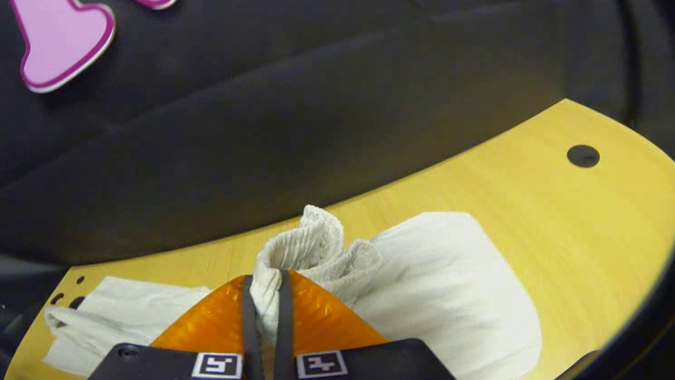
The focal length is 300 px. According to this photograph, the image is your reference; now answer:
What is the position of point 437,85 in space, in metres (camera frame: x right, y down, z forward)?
(0.131, -0.137, 0.325)

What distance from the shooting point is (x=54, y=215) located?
0.315m

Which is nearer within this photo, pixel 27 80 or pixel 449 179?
pixel 27 80

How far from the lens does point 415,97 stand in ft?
1.081

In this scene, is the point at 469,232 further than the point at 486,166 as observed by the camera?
No

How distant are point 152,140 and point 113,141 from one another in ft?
0.169

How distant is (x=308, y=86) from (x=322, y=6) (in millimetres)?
95

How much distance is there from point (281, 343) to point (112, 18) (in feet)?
0.988

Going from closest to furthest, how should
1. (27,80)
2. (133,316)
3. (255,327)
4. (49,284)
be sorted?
(255,327)
(27,80)
(133,316)
(49,284)

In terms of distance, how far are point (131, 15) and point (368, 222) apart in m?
0.397

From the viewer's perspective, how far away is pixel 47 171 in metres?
0.252

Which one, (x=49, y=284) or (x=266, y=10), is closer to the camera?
(x=266, y=10)

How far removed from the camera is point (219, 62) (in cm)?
23.3

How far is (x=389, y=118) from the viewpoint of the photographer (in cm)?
34.3

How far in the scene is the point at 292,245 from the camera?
0.535ft

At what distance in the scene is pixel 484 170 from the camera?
1.311ft

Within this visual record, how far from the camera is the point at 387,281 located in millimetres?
232

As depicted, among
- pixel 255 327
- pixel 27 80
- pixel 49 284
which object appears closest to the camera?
pixel 255 327

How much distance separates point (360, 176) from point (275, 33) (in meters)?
0.248

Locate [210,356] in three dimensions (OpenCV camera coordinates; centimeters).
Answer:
(-3.1, 5.7, 6.6)

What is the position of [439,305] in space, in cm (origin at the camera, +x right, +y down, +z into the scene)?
(8.2, 9.9, 19.6)

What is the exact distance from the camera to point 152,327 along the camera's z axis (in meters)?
0.302

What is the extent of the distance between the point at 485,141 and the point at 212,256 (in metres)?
0.492
